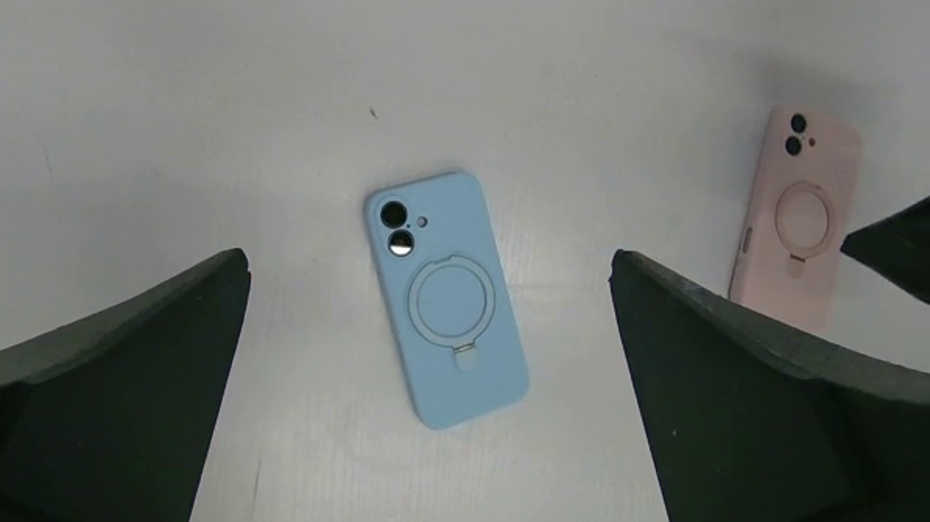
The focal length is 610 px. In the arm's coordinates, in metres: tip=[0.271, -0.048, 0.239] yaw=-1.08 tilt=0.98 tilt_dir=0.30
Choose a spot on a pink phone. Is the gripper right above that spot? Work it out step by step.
Pink phone: at (810, 158)
Spot straight below the gripper: (332, 246)
Offset right in the image ≈ 0.357 m
Offset up in the image ≈ 0.064 m
Image right, in the arm's axes = (cos(yaw), sin(yaw)) = (cos(-1.08), sin(-1.08)) = (0.471, -0.882)
Image up, in the arm's axes = (-sin(yaw), cos(yaw)) = (0.882, 0.471)
Move = offset right · image right + offset up · image up = 0.357 · (0.471, -0.882) + 0.064 · (0.882, 0.471) = (0.225, -0.285) m
Target = tip + move = (0.271, -0.048) + (0.225, -0.285) = (0.496, -0.333) m
Distance to move = √(0.225² + (-0.285)²) = 0.363 m
Lined up (within 0.02 m)? 0.363 ≥ 0.02, so no
